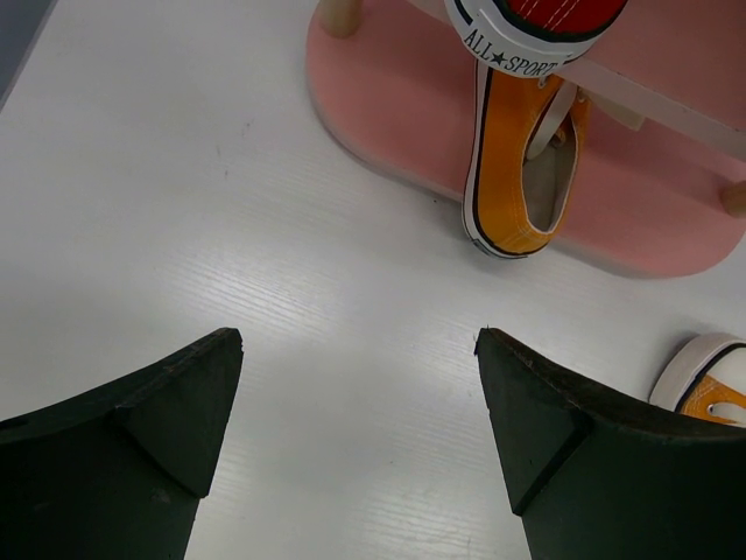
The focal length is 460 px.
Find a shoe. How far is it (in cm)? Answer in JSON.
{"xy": [532, 121], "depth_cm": 29.1}
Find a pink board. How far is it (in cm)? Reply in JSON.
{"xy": [392, 86], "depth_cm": 34.4}
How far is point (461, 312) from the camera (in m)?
0.362
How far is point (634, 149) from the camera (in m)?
0.372
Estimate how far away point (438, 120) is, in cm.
34.7
